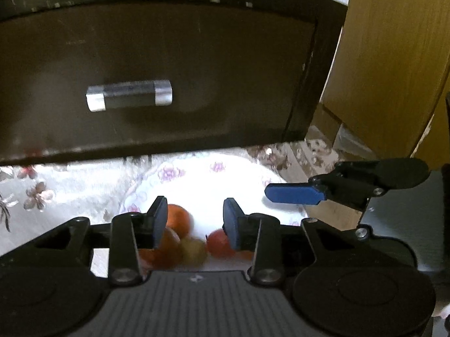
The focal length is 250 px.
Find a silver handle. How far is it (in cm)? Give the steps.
Pixel: (163, 93)
Edges: (86, 99), (172, 91)
Span in pixels = sqrt((172 - 86)**2 + (99 - 91)**2) = 86 px
True span ~ 8.8 cm
Distance = focal length * true span / span in pixels = 250 * 8.8 / 86 = 25.6 cm
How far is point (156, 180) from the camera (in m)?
0.252
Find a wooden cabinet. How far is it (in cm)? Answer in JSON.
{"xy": [391, 59], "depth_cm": 52.3}
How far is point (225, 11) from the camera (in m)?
0.221
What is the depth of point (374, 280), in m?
0.047
